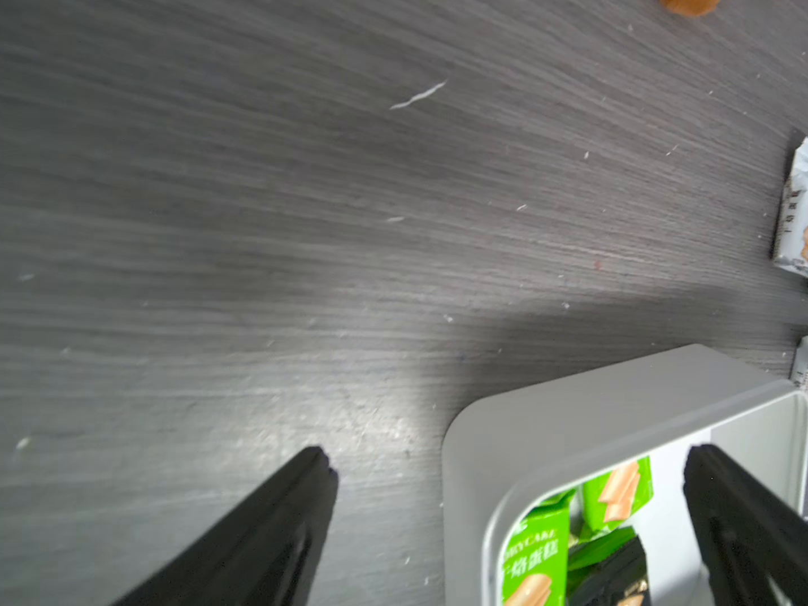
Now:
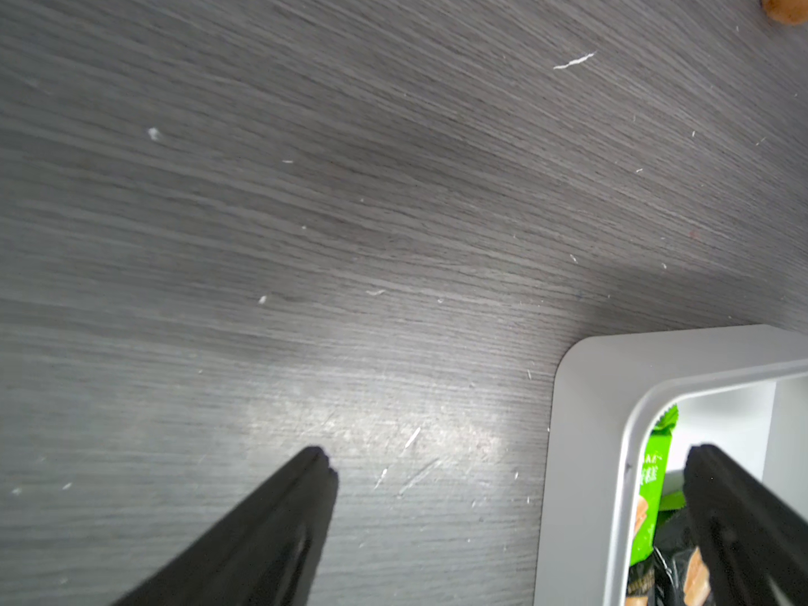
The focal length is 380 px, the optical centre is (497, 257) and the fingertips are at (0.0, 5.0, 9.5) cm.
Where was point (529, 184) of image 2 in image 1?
[377, 246]
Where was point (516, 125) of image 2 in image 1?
[349, 182]
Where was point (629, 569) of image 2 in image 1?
out of view
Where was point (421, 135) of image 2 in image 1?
[217, 215]
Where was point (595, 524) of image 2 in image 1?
out of view
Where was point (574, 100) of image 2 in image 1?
[424, 142]
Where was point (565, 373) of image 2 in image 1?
[451, 446]
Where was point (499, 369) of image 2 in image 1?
[370, 456]
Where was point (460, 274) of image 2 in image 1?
[299, 363]
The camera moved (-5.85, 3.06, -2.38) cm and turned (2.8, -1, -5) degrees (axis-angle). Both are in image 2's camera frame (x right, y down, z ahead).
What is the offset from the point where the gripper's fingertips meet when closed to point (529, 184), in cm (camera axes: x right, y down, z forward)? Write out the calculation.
Match in image 1: (377, 246)
Lens distortion: small
With the camera's turn undone = (377, 246) rotated by (-2.8, 1, 5) degrees = (385, 254)
Disparity in x = 385 − 529 = -144 px
Pixels from centre = 385 − 497 = -112 px
Depth = (focal length × move right − pixels from centre × move ahead) ÷ disparity = (380 × (-5.85) − (-112) × (-2.38)) ÷ (-144) = (-2223 − 266.56) ÷ (-144) = -2489.56 ÷ (-144) = 17.3 cm
Right of the camera ≈ 1.5 cm
Down from the camera ≈ -3.1 cm
Offset = (right, down, depth) − fingertips = (1.5, -3.1, 17.3) − (0.0, 5.0, 9.5) = (1.5, -8.1, 7.8) cm
Would the fingertips close on that exact spot? no
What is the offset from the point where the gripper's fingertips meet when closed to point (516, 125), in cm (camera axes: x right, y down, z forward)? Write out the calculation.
Match in image 1: (349, 182)
Lens distortion: small
With the camera's turn undone = (349, 182) rotated by (-2.8, 1, 5) degrees = (364, 189)
Disparity in x = 364 − 516 = -152 px
Pixels from centre = 364 − 497 = -133 px
Depth = (focal length × move right − pixels from centre × move ahead) ÷ disparity = (380 × (-5.85) − (-133) × (-2.38)) ÷ (-152) = (-2223 − 316.54) ÷ (-152) = -2539.54 ÷ (-152) = 16.7 cm
Right of the camera ≈ 0.9 cm
Down from the camera ≈ -5.4 cm
Offset = (right, down, depth) − fingertips = (0.9, -5.4, 16.7) − (0.0, 5.0, 9.5) = (0.9, -10.4, 7.2) cm
Would the fingertips close on that exact spot? no
